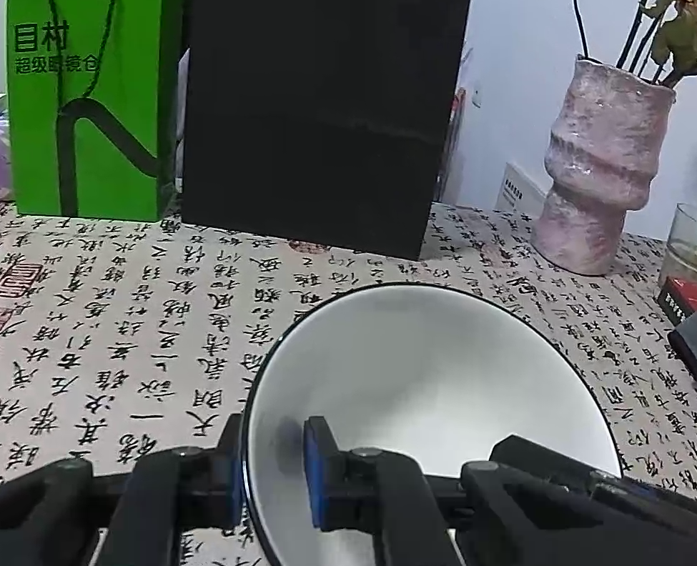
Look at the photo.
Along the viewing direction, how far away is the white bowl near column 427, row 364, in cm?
About 18.2 cm.
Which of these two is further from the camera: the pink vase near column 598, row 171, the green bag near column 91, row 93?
The pink vase.
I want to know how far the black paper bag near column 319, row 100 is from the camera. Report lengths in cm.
About 49.3 cm.
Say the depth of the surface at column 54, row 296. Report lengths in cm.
About 41.5 cm.
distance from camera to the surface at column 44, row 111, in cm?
About 48.2 cm.
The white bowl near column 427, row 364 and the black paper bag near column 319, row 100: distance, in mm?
About 375 mm.
